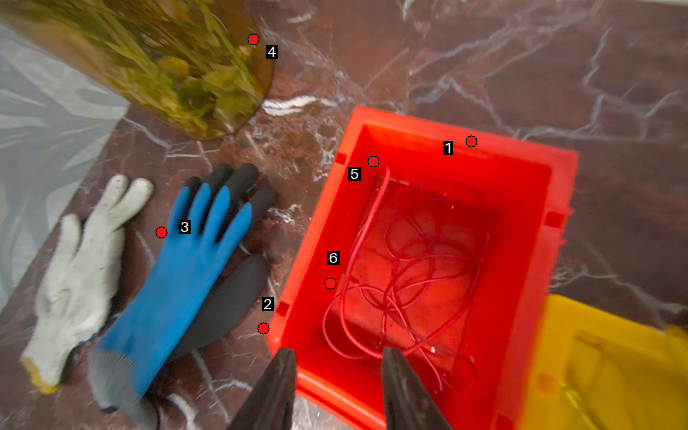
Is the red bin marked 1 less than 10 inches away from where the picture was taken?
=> yes
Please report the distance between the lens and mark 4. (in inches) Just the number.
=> 10.2
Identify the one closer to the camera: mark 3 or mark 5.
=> mark 5
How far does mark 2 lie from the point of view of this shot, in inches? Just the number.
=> 8.7
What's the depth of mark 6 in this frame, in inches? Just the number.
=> 7.5
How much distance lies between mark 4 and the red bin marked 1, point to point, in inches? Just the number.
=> 9.5
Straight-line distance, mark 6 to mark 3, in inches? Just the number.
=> 8.3
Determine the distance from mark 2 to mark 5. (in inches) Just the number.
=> 6.5
